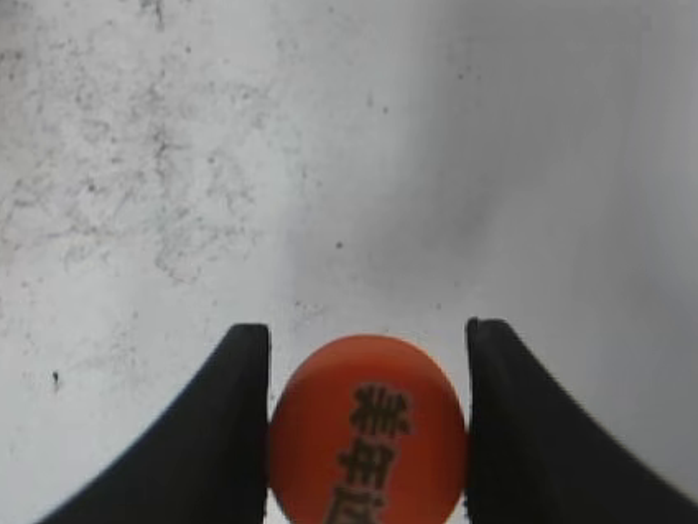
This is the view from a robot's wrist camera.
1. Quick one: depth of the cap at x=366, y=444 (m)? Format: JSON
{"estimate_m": 0.106}
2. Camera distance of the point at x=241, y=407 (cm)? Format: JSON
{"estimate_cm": 9.5}
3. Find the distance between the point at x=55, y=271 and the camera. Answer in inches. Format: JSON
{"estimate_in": 6.7}
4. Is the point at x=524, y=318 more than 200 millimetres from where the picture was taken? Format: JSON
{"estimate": false}
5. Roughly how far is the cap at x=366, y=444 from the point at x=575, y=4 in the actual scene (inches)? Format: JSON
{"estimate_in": 3.7}
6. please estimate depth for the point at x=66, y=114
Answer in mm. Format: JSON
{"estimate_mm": 165}
